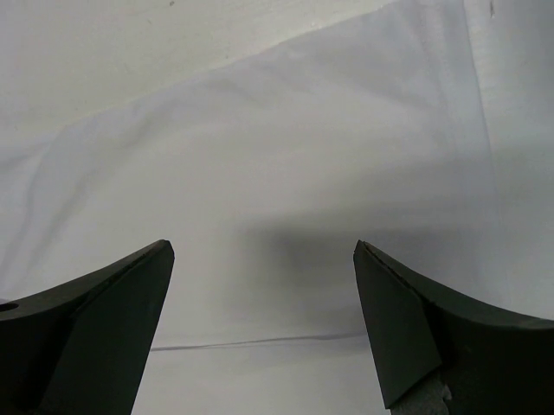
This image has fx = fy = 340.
Taking depth into account, what's the distance between point (159,169) and point (538,122)? Report lengths in cm.
=> 23 centimetres
Depth to point (477,293), please. Report lengths in cm.
=> 20 centimetres
Camera-to-point (310,371) range? Report lengths in cm.
=> 24 centimetres
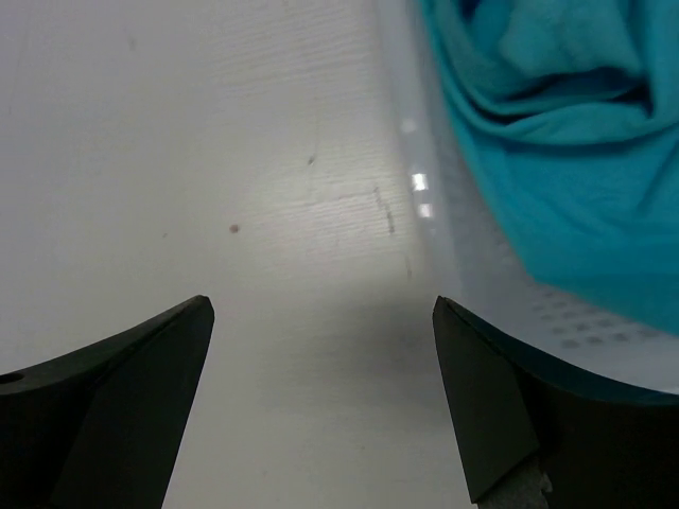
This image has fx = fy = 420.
Taking depth into account, what's the distance between point (255,223) and point (185,76)? Report lengths in cm.
=> 12 centimetres
Depth to point (563,79), please. Report lengths in cm.
=> 20 centimetres
Camera-to-point (127,476) range? Report lengths in cm.
=> 9 centimetres
